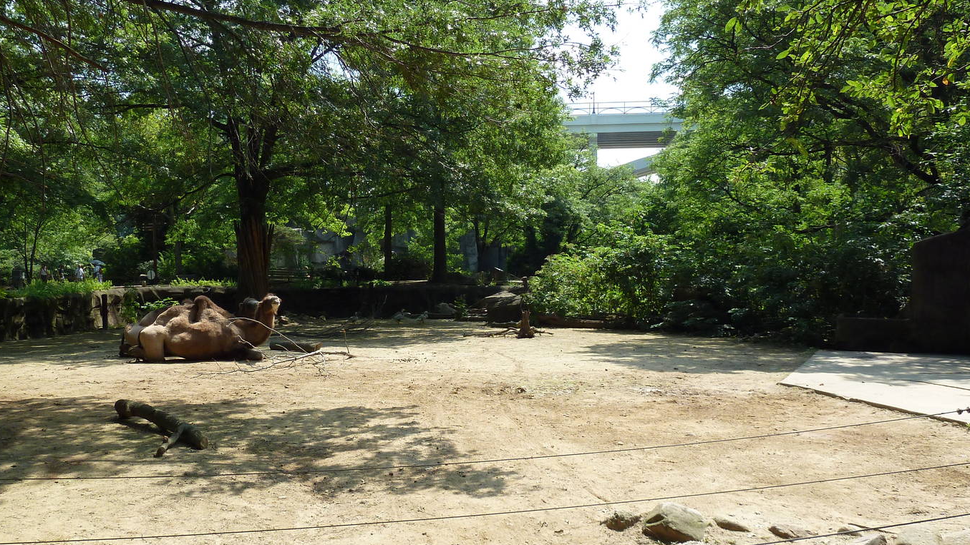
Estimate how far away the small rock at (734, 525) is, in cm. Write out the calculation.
Edge pixels: (713, 520), (750, 528)
Physical size ≈ 26.2 cm
Size in the image = sqrt((750 - 713)^2 + (528 - 520)^2) = 38 px
Focal length ≈ 960 px
Depth = focal length * physical size / size in the image = 960 * 26.2 / 38 = 661.9 cm
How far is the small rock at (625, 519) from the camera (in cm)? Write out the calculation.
Edge pixels: (606, 518), (638, 523)
Physical size ≈ 22.8 cm
Size in the image = sqrt((638 - 606)^2 + (523 - 518)^2) = 32 px
Depth = focal length * physical size / size in the image = 960 * 22.8 / 32 = 684.0 cm
